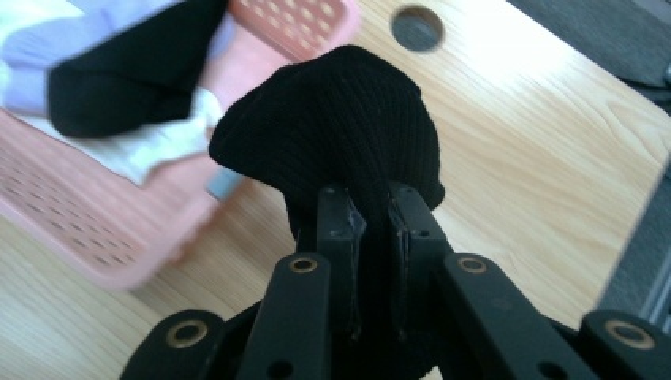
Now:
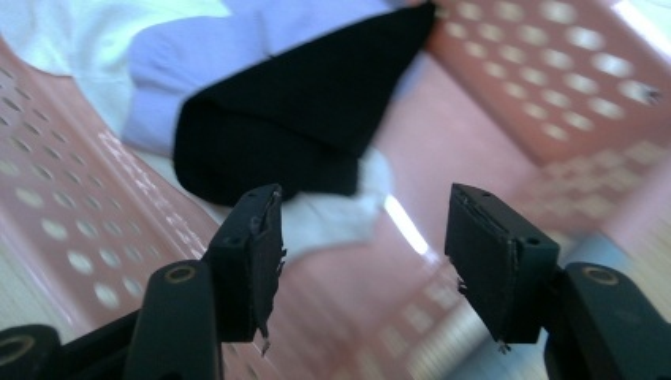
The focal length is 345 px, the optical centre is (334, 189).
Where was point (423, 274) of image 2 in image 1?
hidden
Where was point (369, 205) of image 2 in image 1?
[201, 122]
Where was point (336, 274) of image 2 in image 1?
[189, 178]
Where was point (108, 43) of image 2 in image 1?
out of view
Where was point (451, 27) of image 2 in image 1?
out of view
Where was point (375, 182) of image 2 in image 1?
[205, 109]
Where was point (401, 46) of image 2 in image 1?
[204, 15]
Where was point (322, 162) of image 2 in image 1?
[160, 98]
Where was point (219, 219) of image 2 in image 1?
[94, 154]
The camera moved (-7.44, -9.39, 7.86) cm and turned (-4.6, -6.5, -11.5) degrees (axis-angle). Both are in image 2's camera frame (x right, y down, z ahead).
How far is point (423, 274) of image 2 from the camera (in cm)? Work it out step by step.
Match in image 1: hidden, so can't triangulate
Estimated depth ~ 18.8 cm
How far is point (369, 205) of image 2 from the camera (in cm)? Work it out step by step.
Match in image 1: (201, 122)
Lens distortion: small
Corrected for the turn = (201, 122) rotated by (4.6, 6.5, 11.5) degrees = (260, 74)
Disparity in y = 74 - 205 = -131 px
Pixels from centre = 74 - 189 = -115 px
Depth = (focal length * move down - pixels from centre * move ahead) / disparity = (345 * (-9.39) - (-115) * 7.86) / (-131) = (-3239.55 - (-903.9)) / (-131) = -2335.65 / (-131) = 17.8 cm
